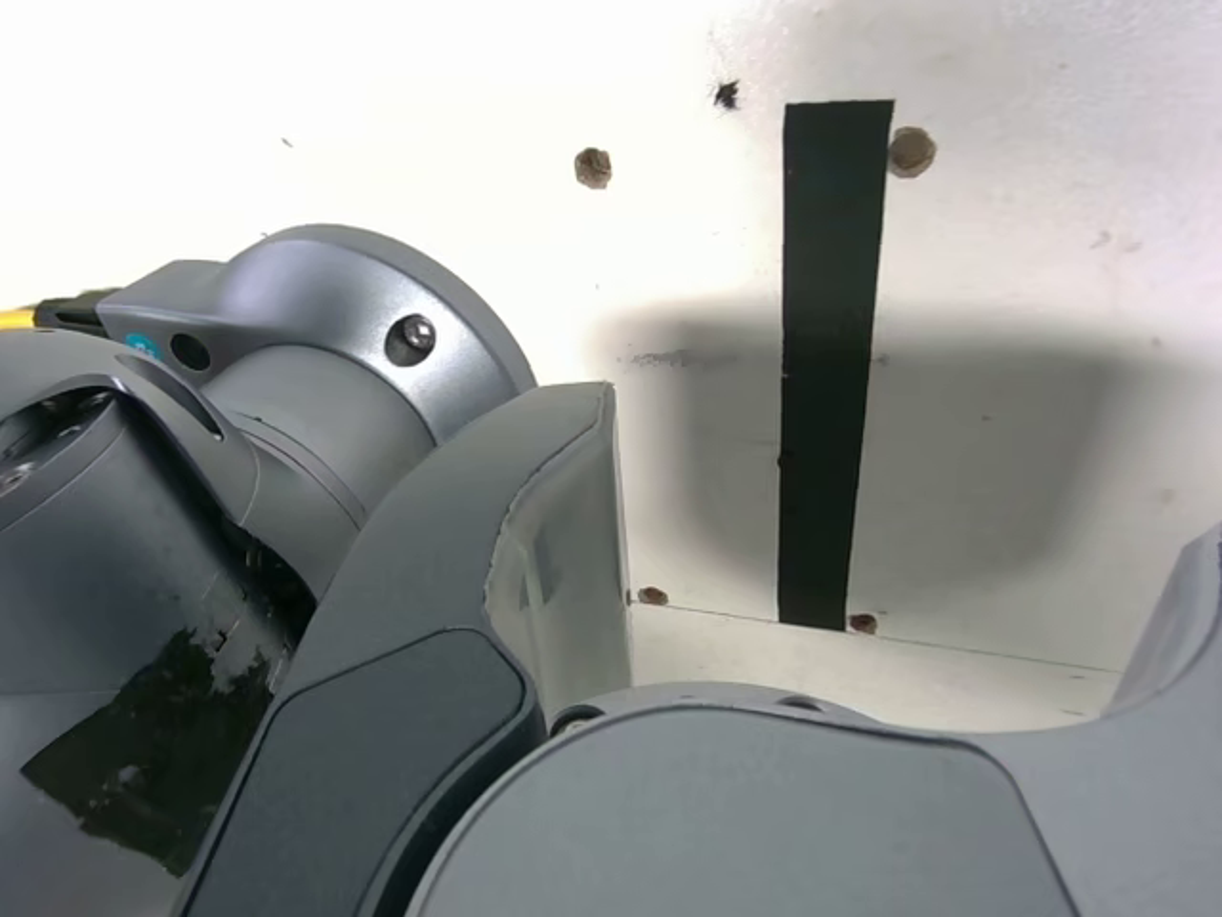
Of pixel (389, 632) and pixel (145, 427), pixel (389, 632) is higher.
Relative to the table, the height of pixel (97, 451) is 0.094 m.
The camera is 0.159 m above the table.
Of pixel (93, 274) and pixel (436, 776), pixel (93, 274) is lower.
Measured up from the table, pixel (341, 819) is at 0.137 m.
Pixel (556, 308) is 0.000 m above the table.
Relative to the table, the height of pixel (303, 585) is 0.078 m.
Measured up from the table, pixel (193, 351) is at 0.027 m.
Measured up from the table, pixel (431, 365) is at 0.016 m.
